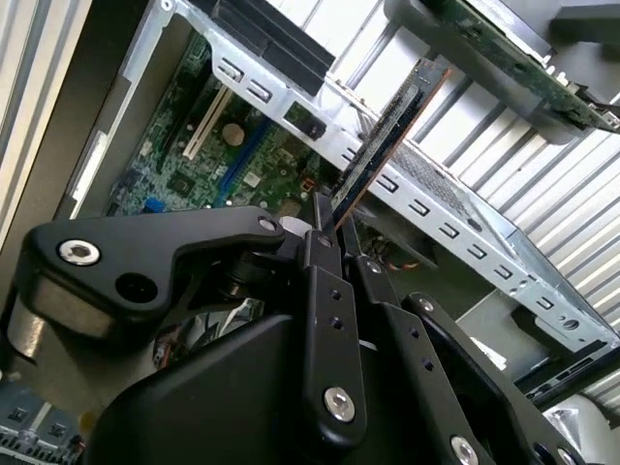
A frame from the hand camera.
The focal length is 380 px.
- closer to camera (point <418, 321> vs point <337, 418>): Point <337, 418>
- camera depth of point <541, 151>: 35 centimetres
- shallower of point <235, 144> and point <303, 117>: Point <303, 117>
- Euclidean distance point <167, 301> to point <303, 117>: 13 centimetres
